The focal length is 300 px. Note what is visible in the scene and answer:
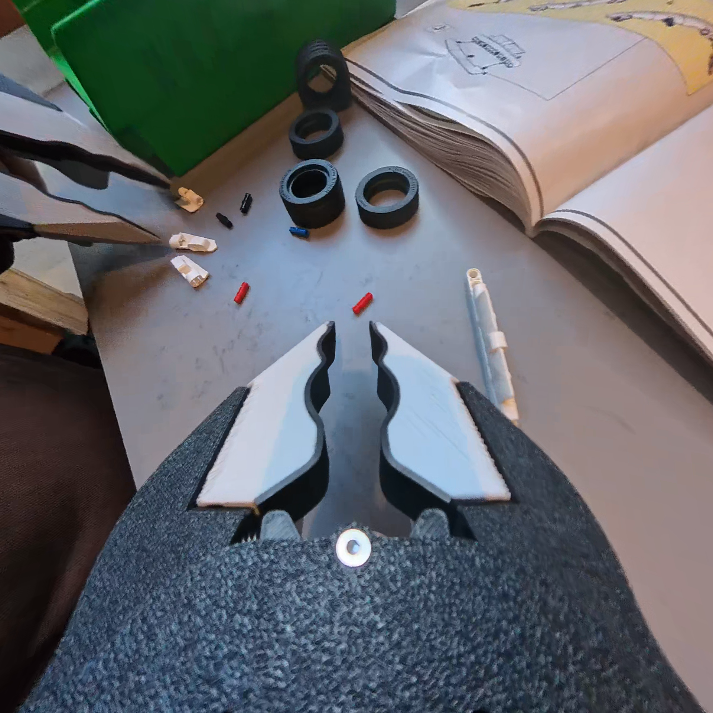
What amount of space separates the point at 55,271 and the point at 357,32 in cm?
172.7

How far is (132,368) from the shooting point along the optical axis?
0.21m

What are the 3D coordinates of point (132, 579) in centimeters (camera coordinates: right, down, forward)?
(-3.8, 3.8, 5.1)

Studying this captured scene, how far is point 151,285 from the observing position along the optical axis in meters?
0.23

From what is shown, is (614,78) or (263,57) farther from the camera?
(263,57)

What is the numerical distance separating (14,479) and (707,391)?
0.36 meters

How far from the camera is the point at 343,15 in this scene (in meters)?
0.26

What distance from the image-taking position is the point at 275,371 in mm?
102

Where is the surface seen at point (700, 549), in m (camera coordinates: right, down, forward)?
(0.137, 0.077, 0.119)

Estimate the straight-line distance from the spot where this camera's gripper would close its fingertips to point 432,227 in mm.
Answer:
99

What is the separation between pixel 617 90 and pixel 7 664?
449mm

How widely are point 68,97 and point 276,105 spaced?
12.08 inches

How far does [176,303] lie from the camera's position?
0.720 feet

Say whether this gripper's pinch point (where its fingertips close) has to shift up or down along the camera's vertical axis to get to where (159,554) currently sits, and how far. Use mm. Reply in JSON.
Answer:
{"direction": "down", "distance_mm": 50}

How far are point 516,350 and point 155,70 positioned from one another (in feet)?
0.99

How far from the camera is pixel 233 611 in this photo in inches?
1.74

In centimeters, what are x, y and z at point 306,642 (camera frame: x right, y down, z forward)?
(-0.7, 4.0, 4.1)

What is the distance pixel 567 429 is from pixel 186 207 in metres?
0.31

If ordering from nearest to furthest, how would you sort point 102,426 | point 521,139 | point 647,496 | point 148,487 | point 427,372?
1. point 148,487
2. point 427,372
3. point 647,496
4. point 521,139
5. point 102,426

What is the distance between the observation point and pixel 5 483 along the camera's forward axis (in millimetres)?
169

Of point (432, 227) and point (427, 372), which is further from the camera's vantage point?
point (432, 227)

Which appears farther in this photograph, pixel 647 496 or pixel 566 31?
pixel 566 31

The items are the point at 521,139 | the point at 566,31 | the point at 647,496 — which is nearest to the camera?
the point at 647,496

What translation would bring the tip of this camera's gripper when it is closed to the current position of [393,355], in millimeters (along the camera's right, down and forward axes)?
(14, 14, -41)

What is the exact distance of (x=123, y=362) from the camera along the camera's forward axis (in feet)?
0.69

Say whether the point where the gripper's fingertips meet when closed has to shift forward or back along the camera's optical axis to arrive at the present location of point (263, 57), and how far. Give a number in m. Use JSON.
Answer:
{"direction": "forward", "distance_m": 0.091}

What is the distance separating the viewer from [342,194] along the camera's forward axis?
0.21 m
